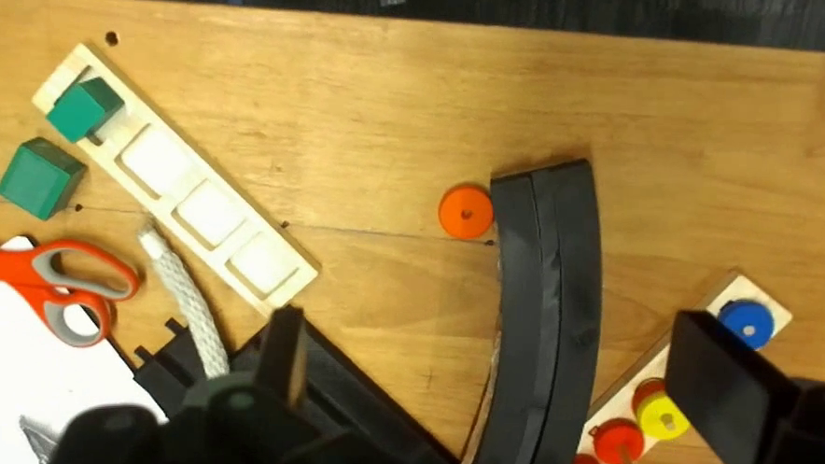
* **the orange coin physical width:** 3.8 cm
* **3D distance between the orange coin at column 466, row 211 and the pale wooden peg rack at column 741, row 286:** 20.3 cm
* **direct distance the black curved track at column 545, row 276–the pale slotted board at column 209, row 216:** 23.5 cm
